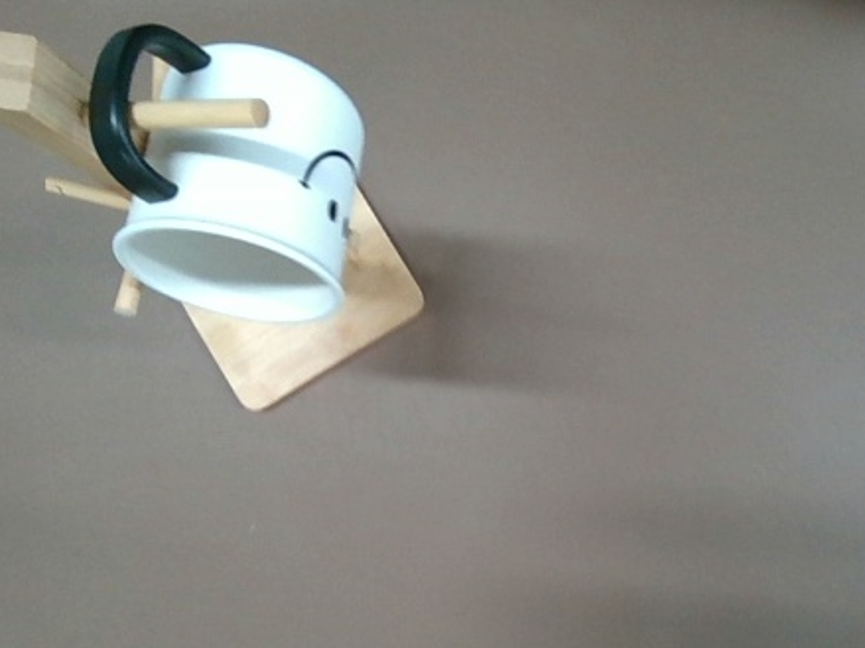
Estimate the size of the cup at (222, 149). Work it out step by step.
Real size: about 11.7 cm
Edge pixels: (201, 307), (237, 43)
Size in pixels = sqrt((237 - 201)^2 + (307 - 43)^2) = 266 px
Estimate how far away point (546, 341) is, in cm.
57.1
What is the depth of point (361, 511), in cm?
58.1
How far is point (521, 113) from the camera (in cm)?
56.9
